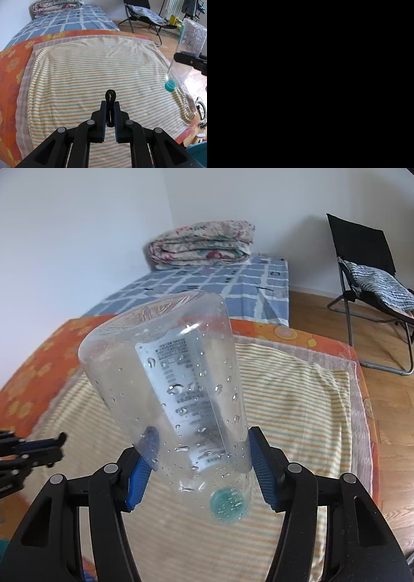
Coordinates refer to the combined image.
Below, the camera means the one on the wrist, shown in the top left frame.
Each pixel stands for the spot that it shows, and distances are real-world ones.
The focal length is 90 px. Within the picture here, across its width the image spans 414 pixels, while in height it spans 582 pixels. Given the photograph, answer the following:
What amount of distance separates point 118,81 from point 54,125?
0.212 metres

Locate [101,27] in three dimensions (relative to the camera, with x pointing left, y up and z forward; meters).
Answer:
(0.017, 0.382, 0.559)

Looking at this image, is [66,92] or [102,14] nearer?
[66,92]

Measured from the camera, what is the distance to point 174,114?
230 millimetres

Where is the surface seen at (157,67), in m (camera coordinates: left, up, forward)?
(-0.221, 0.066, 0.340)

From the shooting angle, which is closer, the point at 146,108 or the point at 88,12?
the point at 146,108

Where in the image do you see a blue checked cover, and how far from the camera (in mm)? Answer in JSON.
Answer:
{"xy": [72, 19], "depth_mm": 643}

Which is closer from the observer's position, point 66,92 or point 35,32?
point 66,92

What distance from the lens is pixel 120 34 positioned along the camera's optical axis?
496 millimetres

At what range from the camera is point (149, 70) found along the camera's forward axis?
0.322m

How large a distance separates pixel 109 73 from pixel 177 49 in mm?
203

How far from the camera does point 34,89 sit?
21.9 centimetres

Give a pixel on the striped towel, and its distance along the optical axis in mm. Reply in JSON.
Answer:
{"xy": [93, 69], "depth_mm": 290}

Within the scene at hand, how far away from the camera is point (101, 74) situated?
0.283 m

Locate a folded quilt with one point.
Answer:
[58,0]

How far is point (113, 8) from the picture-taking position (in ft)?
4.274

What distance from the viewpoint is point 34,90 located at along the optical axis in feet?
0.711

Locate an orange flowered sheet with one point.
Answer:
(4,63)

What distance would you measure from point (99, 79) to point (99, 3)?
5.419 ft

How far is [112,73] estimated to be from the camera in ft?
0.947

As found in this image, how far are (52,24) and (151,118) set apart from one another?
89.3cm
